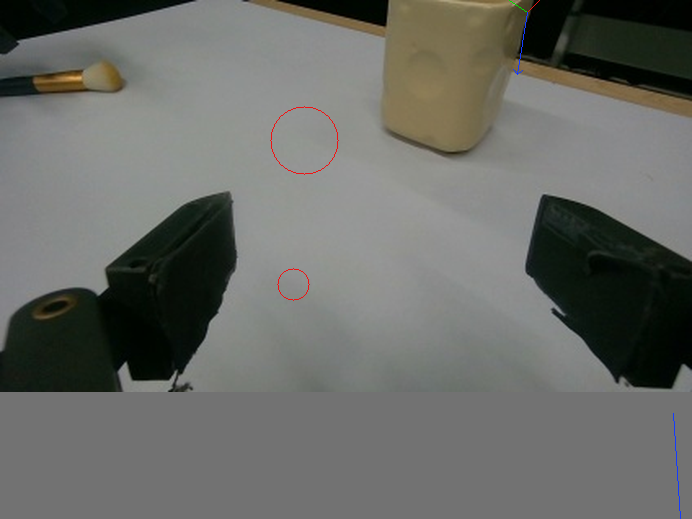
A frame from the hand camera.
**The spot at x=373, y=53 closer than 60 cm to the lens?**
yes

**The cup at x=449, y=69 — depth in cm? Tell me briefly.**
23.8 cm.

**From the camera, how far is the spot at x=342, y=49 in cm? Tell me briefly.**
Approximately 45.6 cm.

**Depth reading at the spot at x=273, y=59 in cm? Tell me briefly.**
Somewhere near 43.2 cm.

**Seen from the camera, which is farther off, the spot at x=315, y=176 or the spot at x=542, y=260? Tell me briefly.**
Looks like the spot at x=315, y=176.

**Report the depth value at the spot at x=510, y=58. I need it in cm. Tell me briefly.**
Looks like 25.5 cm.

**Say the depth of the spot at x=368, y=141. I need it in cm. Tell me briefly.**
Close to 30.0 cm.

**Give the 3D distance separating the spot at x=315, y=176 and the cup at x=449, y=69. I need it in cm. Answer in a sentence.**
It's about 11.9 cm.

